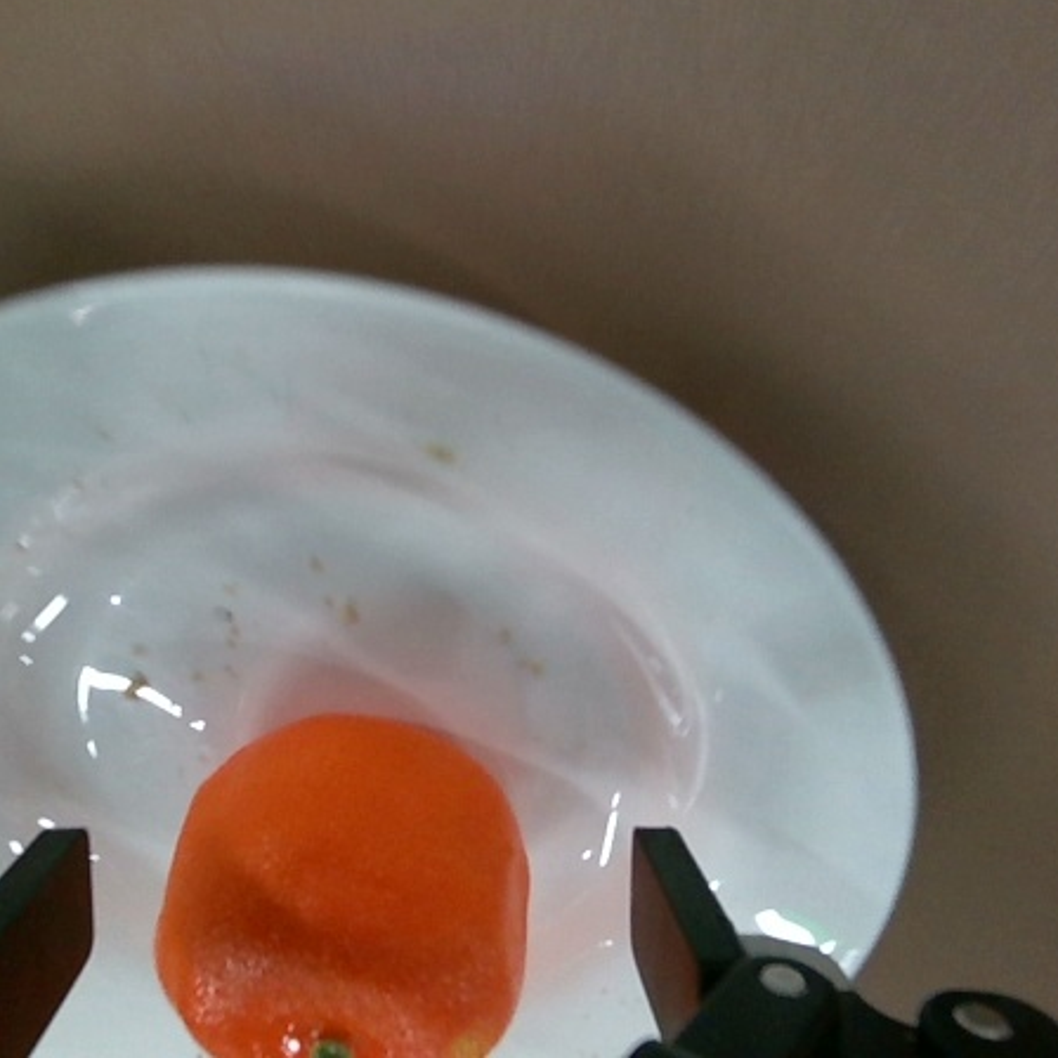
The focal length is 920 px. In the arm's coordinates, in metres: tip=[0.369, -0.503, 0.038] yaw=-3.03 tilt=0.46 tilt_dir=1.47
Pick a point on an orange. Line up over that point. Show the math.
Orange: at (348, 886)
Spot straight below the gripper: (363, 847)
Gap right in the picture ≈ -0.002 m
Gap up in the picture ≈ 0.002 m
Picture right, in the arm's axes = (cos(yaw), sin(yaw)) = (cos(-3.03), sin(-3.03)) = (-0.994, -0.111)
Picture up, in the arm's axes = (-sin(yaw), cos(yaw)) = (0.111, -0.994)
Move = gap right × picture right + gap up × picture up = -0.002 × (-0.994, -0.111) + 0.002 × (0.111, -0.994) = (0.002, -0.002) m
New position = tip + move = (0.369, -0.503) + (0.002, -0.002) = (0.371, -0.505) m
Length of the move = √(0.002² + (-0.002)²) = 0.003 m
Lined up before the move (within 0.02 m)? 0.003 < 0.02, so yes
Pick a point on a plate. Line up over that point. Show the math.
Plate: at (126, 525)
Spot straight below the gripper: (363, 847)
Gap right in the picture ≈ -0.049 m
Gap up in the picture ≈ 0.045 m
Picture right, in the arm's axes = (cos(yaw), sin(yaw)) = (cos(-3.03), sin(-3.03)) = (-0.994, -0.111)
Picture up, in the arm's axes = (-sin(yaw), cos(yaw)) = (0.111, -0.994)
Move = gap right × picture right + gap up × picture up = -0.049 × (-0.994, -0.111) + 0.045 × (0.111, -0.994) = (0.054, -0.039) m
New position = tip + move = (0.369, -0.503) + (0.054, -0.039) = (0.423, -0.542) m
Length of the move = √(0.054² + (-0.039)²) = 0.067 m
Lined up before the move (within 0.02 m)? 0.067 ≥ 0.02, so no
